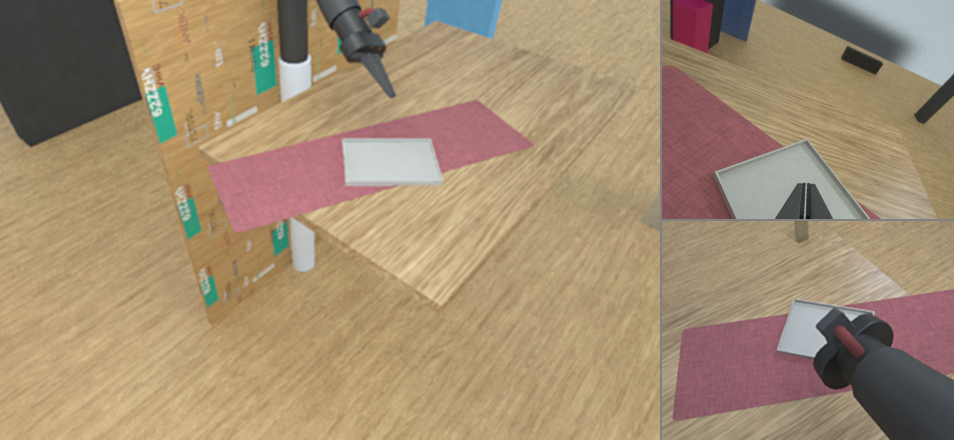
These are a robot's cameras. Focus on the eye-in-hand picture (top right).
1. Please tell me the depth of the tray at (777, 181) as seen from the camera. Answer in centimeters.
Roughly 26.5 cm from the viewpoint.
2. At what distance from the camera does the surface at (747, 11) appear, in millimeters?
Looks like 2256 mm.
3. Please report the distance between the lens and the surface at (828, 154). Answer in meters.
Its depth is about 0.346 m.
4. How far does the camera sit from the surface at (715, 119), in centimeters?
Depth: 30.5 cm.
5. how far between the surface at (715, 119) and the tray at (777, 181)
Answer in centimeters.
roughly 13.4 cm
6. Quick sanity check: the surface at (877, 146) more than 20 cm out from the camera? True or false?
true
